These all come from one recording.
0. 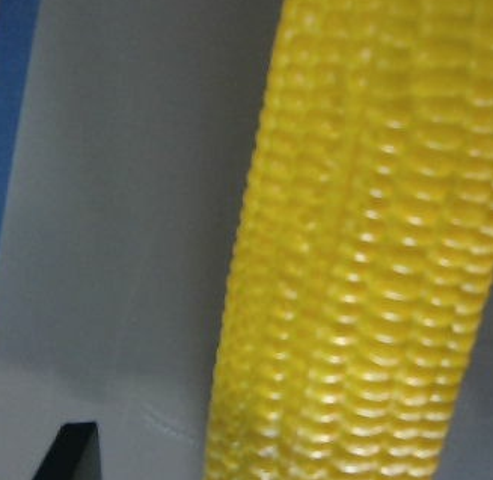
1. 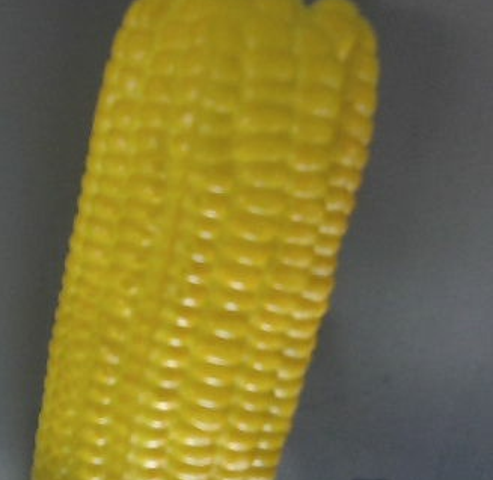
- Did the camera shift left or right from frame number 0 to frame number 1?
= right
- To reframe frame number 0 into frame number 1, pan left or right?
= right
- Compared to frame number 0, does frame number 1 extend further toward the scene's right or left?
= right
